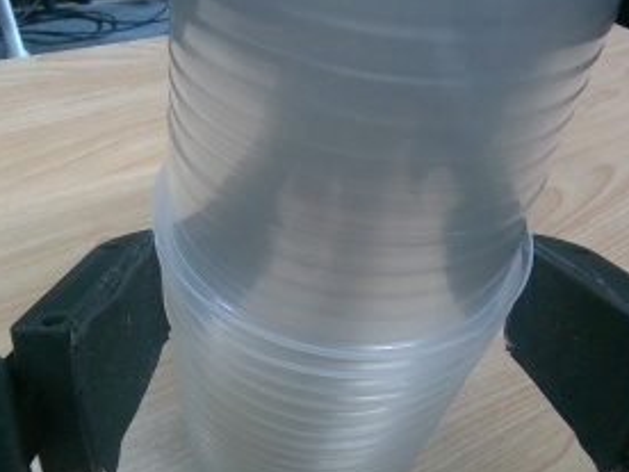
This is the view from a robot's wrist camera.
Q1. Which object, the spot at pixel (502, 359) or the spot at pixel (96, 204), has more distance to the camera?
A1. My answer is the spot at pixel (96, 204).

Q2. How far away from the viewer does the spot at pixel (10, 46) sit?
A2. It's about 138.8cm away.

Q3. Could you work out the distance between the spot at pixel (142, 464) and the spot at pixel (10, 46)?
A3. ~161.4cm

Q4. Which of the spot at pixel (516, 420) and the spot at pixel (142, 464) is the camera farther from?
A4. The spot at pixel (516, 420).

Q5. Straight-line distance, the spot at pixel (516, 420) to the spot at pixel (96, 204)?
A5. Looks like 19.3cm.

